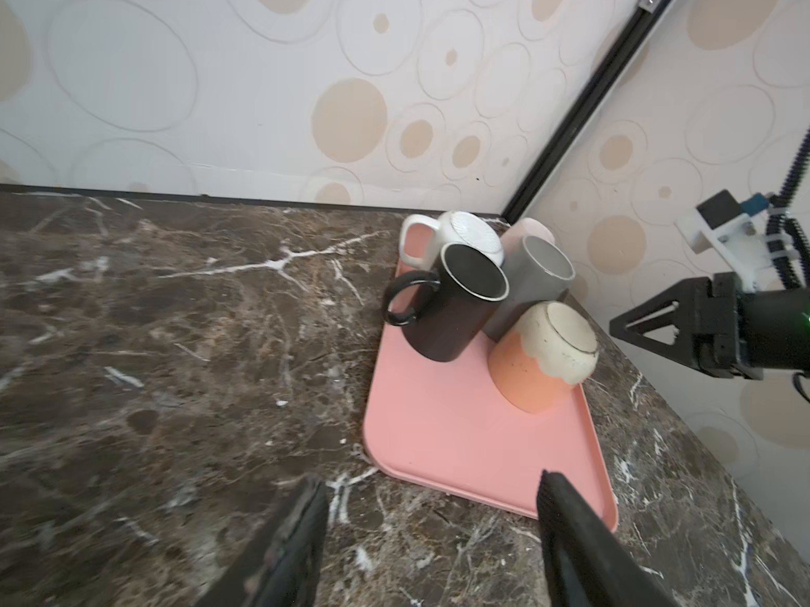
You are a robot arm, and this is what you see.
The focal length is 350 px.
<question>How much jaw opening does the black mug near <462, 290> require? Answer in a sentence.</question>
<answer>The black mug near <462, 290> is approximately 11.9 centimetres in width.</answer>
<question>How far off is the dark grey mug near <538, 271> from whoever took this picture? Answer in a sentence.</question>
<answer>In camera coordinates, the dark grey mug near <538, 271> has a depth of 39.0 centimetres.</answer>
